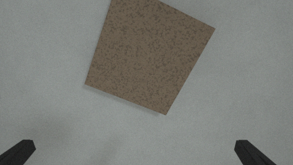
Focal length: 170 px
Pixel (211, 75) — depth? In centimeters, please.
27.9 cm.
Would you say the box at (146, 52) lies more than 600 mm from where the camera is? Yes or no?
No.
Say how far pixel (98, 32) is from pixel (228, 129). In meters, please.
0.295 m.
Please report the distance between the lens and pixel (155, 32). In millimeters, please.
226 mm.
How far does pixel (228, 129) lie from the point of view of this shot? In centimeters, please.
32.2 cm.
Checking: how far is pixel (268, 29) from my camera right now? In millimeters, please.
251 mm.
